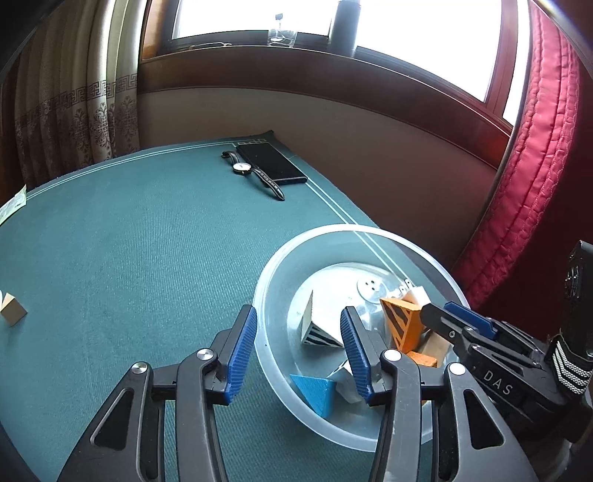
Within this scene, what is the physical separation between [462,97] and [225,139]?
1.961ft

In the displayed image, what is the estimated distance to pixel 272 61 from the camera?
377mm

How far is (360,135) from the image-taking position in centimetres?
46.9

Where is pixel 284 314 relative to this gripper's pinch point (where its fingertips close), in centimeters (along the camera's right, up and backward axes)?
(-1.0, -2.0, -6.2)

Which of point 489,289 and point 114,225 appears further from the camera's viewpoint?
point 489,289

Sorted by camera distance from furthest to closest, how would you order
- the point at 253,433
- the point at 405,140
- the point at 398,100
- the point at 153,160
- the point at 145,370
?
the point at 405,140 → the point at 398,100 → the point at 153,160 → the point at 253,433 → the point at 145,370

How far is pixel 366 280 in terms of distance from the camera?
237 millimetres

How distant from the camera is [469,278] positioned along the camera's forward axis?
1.423ft

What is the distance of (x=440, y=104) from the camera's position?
36.4 cm

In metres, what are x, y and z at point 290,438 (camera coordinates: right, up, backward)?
(-0.004, -0.132, -0.121)

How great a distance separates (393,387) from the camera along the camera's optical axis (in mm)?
61

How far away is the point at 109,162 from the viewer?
0.326 m

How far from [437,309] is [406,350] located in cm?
5.0

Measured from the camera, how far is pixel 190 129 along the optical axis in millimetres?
514

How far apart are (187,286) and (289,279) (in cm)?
9.6

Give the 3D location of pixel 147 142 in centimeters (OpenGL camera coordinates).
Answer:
(-46.9, 34.4, -54.4)

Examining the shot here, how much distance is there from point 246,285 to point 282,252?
1.86 inches

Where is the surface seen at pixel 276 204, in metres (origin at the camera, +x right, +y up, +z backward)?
(-0.028, 0.064, -0.308)

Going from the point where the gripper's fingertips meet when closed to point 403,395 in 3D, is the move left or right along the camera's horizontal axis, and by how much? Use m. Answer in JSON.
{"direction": "right", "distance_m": 0.033}

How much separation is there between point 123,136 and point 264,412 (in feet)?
2.525

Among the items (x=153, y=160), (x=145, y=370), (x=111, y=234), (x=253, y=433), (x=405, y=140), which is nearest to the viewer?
(x=145, y=370)

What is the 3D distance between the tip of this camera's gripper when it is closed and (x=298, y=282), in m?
0.087

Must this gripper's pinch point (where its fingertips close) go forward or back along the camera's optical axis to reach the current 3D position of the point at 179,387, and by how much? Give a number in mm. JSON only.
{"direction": "back", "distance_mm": 74}

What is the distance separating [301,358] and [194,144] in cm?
46.0

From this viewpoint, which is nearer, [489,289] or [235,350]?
[235,350]

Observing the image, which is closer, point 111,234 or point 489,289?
point 111,234

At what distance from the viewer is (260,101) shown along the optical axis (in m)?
0.451
